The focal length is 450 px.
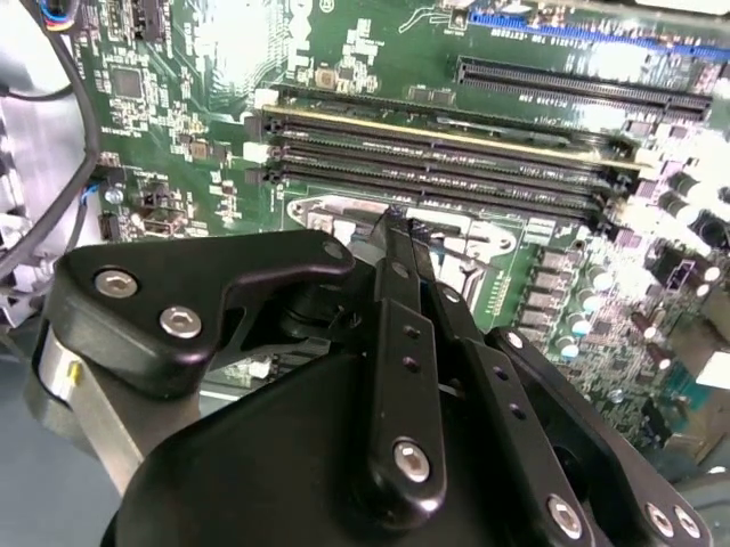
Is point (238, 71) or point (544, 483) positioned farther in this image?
point (238, 71)

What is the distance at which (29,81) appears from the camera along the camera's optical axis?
0.201 m

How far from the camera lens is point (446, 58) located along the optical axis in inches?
6.59

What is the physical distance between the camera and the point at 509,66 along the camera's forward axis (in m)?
0.162

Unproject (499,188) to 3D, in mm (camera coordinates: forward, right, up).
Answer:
(187, 56, 34)

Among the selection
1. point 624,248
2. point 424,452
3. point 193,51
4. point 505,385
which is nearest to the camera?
point 424,452

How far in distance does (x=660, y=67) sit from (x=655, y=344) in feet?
0.421

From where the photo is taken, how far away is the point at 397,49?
16.8cm

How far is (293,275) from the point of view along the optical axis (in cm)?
10.0

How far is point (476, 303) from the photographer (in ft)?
0.718

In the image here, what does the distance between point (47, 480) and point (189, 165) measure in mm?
159

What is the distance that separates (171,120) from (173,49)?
28 millimetres

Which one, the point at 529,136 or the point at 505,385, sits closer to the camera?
the point at 505,385

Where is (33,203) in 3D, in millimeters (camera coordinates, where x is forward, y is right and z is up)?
(235, -173, 36)

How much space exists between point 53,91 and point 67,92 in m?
0.011

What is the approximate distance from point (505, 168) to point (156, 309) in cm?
15.2

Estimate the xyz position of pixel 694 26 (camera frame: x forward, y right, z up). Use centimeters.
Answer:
(9.8, 7.2, 5.3)

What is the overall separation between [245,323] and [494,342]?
2.45 inches

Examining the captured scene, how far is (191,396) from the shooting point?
0.242 feet

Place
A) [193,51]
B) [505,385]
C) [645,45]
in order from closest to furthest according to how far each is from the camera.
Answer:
1. [505,385]
2. [645,45]
3. [193,51]

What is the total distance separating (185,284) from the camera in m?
0.080

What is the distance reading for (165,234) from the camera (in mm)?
204
